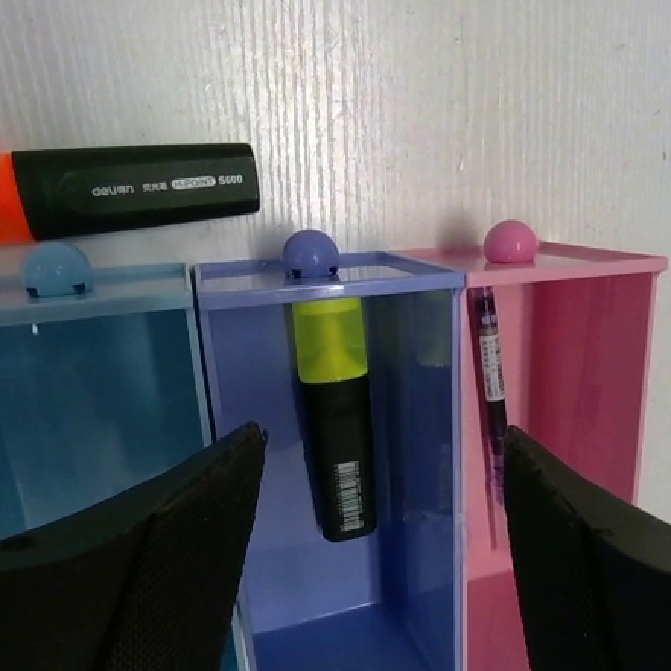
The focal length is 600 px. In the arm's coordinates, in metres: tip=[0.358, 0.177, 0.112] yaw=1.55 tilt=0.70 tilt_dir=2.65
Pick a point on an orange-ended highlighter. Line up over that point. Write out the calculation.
Orange-ended highlighter: at (17, 197)
Where the gripper would land: (309, 359)
Gap right in the picture ~ -0.088 m
Gap up in the picture ~ 0.059 m
Picture right, in the arm's axes = (cos(yaw), sin(yaw)) = (cos(1.55), sin(1.55)) = (0.021, 1.000)
Picture up, in the arm's axes = (-sin(yaw), cos(yaw)) = (-1.000, 0.021)
Move = gap right * picture right + gap up * picture up = -0.088 * (0.021, 1.000) + 0.059 * (-1.000, 0.021) = (-0.061, -0.087) m
Target = tip + move = (0.358, 0.177) + (-0.061, -0.087) = (0.297, 0.090) m
Distance to move = sqrt((-0.061)**2 + (-0.087)**2) = 0.106 m
Lined up to begin with (within 0.02 m)? 0.106 >= 0.02, so no
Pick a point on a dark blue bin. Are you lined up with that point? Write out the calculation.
Dark blue bin: at (352, 618)
Where the gripper would land: (309, 359)
Gap right in the picture ~ 0.016 m
Gap up in the picture ~ -0.126 m
Picture right, in the arm's axes = (cos(yaw), sin(yaw)) = (cos(1.55), sin(1.55)) = (0.021, 1.000)
Picture up, in the arm's axes = (-sin(yaw), cos(yaw)) = (-1.000, 0.021)
Move = gap right * picture right + gap up * picture up = 0.016 * (0.021, 1.000) + (-0.126) * (-1.000, 0.021) = (0.126, 0.013) m
Target = tip + move = (0.358, 0.177) + (0.126, 0.013) = (0.484, 0.190) m
Distance to move = sqrt(0.126**2 + 0.013**2) = 0.127 m
Lined up (within 0.02 m)? 0.127 >= 0.02, so no
